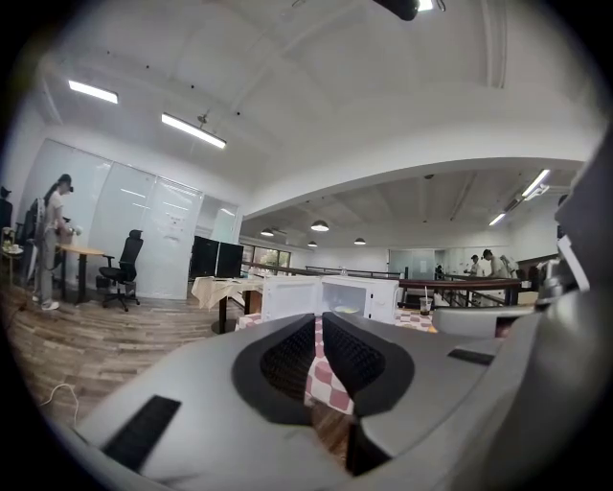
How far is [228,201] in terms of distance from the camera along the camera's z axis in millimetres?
3116

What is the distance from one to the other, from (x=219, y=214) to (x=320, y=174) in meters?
2.632

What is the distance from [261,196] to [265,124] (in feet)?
4.960

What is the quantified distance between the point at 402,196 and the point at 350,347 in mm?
4241

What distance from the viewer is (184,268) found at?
249.5 cm

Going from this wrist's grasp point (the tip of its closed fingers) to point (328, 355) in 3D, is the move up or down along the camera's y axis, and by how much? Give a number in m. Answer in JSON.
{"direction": "down", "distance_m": 0.034}

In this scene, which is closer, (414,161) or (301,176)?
(414,161)

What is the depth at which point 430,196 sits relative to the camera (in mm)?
3000

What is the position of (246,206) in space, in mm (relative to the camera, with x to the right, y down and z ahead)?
(-1674, -934, 3464)

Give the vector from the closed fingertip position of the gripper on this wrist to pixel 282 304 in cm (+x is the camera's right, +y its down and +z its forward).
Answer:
(-14.7, 23.7, 53.0)

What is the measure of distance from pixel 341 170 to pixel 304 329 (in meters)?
2.018

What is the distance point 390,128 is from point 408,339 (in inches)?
86.25

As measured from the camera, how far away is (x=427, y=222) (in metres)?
4.157

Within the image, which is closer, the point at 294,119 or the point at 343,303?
the point at 343,303

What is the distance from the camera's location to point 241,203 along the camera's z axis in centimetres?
335.9

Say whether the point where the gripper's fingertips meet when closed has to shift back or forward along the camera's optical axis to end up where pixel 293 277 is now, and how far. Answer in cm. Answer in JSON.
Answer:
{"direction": "forward", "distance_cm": 58.0}

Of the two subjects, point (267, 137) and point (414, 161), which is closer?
point (414, 161)

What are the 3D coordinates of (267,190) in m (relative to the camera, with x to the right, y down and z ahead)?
(-0.956, -1.144, 2.955)

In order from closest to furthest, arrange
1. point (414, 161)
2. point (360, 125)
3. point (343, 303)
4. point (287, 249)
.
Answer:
point (343, 303) → point (414, 161) → point (360, 125) → point (287, 249)

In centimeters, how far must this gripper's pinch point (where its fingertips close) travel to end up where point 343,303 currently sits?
97.4

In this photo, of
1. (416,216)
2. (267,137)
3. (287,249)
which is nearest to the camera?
(267,137)

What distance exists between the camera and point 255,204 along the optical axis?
3203 millimetres

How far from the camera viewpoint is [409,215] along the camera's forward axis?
4.124 meters

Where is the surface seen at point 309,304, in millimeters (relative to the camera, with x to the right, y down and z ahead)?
(-11, 350, 780)

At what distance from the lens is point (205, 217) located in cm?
287.9

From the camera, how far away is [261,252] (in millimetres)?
4991

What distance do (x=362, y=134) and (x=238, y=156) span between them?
9.409 feet
